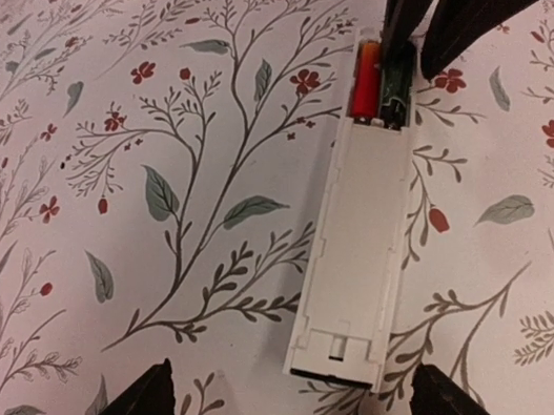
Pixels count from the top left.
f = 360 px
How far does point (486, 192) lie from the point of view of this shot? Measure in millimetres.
134mm.
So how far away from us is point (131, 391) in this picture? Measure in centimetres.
I'd estimate 7.7cm.
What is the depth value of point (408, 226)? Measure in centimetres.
I'd say 13.4cm.
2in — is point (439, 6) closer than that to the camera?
no
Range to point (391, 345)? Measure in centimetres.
The camera is 11.7cm from point (391, 345).
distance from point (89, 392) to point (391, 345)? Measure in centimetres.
12.3cm
